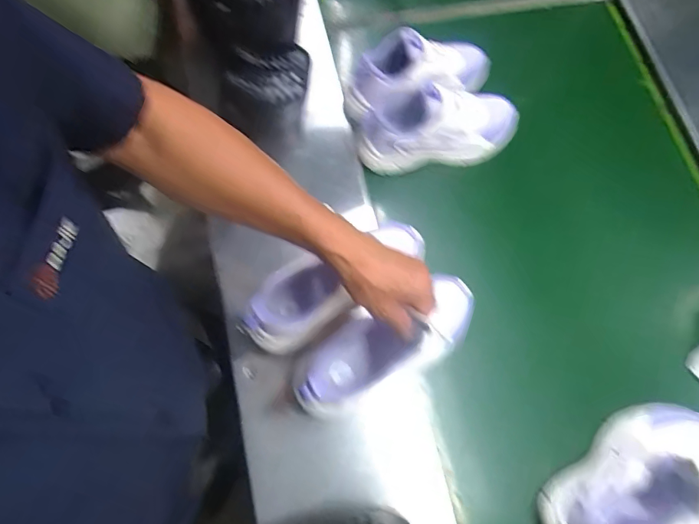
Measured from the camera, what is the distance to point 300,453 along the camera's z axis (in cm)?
60.1

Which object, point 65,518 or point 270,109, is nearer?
point 65,518

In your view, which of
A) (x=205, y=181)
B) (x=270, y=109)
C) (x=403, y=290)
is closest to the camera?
(x=205, y=181)

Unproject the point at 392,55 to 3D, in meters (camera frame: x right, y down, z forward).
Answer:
(0.070, -0.335, 0.748)

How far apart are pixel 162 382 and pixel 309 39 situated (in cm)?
73.8

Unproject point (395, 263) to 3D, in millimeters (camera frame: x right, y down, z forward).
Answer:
(46, 1, 453)

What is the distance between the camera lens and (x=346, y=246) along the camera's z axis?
0.428 m

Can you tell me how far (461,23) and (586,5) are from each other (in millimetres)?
241

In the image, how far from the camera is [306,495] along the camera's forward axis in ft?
1.925

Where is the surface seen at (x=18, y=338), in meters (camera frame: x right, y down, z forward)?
(-0.169, 0.039, 0.236)

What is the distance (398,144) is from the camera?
0.686 metres

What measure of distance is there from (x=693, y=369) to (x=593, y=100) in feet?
1.618

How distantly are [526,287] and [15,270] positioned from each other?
74.9 cm

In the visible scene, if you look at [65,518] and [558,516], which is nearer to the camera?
[65,518]

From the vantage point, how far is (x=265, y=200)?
0.410 metres

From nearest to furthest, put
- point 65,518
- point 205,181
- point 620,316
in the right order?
point 65,518
point 205,181
point 620,316

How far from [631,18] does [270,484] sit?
3.322 feet

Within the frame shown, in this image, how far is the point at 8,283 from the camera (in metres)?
0.234

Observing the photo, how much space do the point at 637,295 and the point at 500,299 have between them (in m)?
0.212

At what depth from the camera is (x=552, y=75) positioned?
0.868m

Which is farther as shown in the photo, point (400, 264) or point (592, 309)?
point (592, 309)

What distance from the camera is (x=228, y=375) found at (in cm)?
60.6

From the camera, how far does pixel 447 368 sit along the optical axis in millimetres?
921
